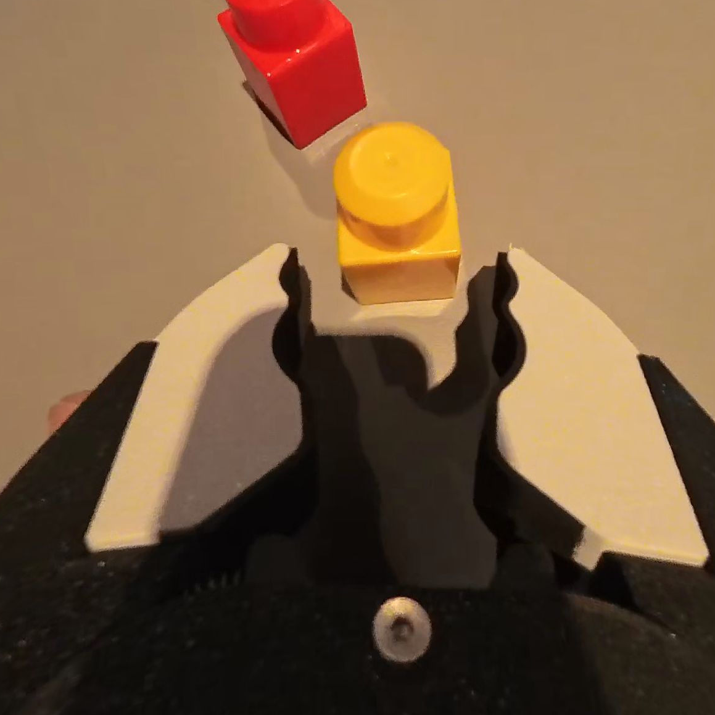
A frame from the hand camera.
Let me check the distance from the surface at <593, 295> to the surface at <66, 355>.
17.2 cm.
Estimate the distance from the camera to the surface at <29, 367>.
17.5 cm.
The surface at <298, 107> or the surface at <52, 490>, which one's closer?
The surface at <52, 490>.
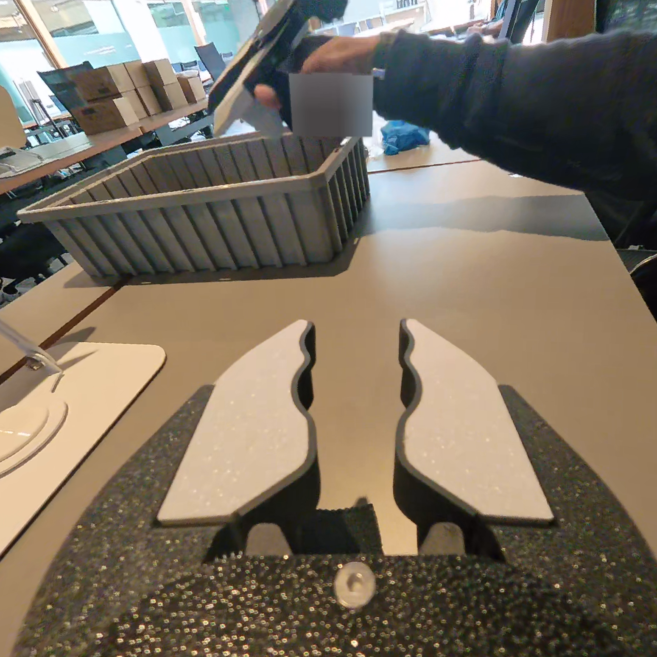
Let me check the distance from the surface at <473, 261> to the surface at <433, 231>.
8.7 cm.
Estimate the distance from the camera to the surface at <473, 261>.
35.3 cm.
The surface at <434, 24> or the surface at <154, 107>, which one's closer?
The surface at <154, 107>.
